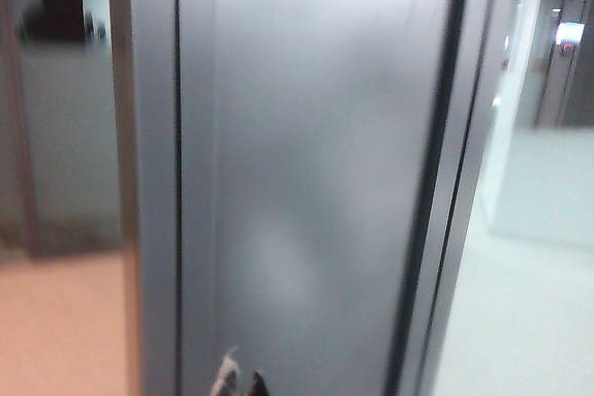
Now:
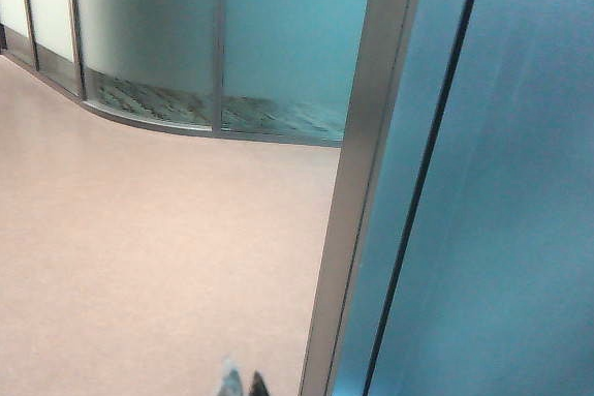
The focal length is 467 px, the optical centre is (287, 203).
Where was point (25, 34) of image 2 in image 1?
out of view
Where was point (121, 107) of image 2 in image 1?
out of view
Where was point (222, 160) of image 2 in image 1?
[46, 293]
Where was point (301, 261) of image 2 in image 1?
hidden
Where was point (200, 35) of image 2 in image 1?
[3, 165]
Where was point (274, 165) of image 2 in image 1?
[105, 286]
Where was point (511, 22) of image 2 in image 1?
[209, 380]
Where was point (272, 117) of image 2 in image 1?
[96, 232]
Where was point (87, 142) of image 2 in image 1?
out of view
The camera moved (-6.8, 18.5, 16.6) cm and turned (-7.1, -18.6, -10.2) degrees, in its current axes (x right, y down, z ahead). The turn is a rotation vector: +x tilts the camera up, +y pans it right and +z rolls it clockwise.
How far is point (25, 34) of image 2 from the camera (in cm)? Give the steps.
Same point in image 1: out of view, so can't triangulate
Depth by eye ~ 277.8 cm
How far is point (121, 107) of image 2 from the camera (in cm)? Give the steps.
Same point in image 1: out of view, so can't triangulate
Depth by eye ~ 248.6 cm
